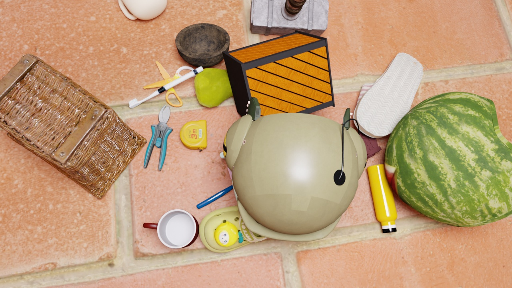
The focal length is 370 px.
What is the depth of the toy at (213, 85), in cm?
82.6
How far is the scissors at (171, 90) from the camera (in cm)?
84.2
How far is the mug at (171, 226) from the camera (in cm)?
72.6
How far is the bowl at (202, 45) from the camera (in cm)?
83.8
